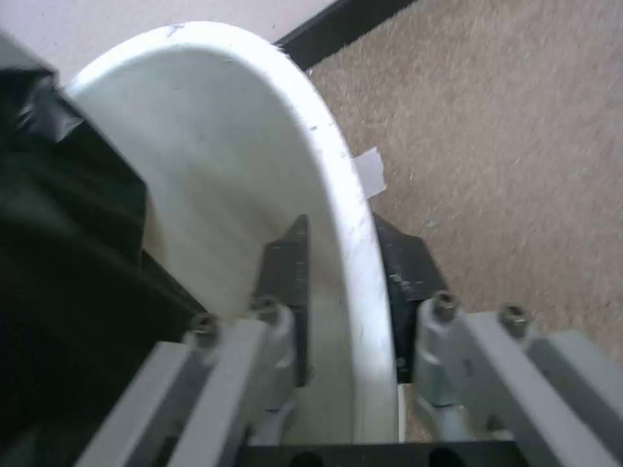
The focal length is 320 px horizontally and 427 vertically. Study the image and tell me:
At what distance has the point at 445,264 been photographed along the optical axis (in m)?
0.32

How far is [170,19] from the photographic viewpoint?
393mm
